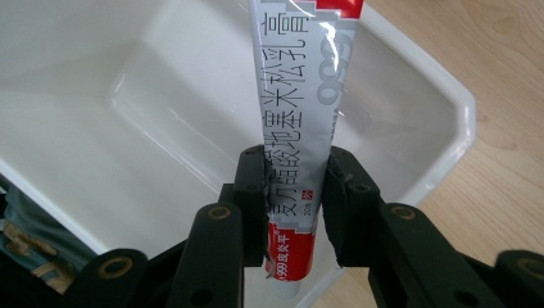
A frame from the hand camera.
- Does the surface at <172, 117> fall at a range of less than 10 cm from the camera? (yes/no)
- No.
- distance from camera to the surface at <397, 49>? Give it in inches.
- About 4.5 in from the camera.
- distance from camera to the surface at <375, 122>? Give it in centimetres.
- Depth: 23.9 cm.
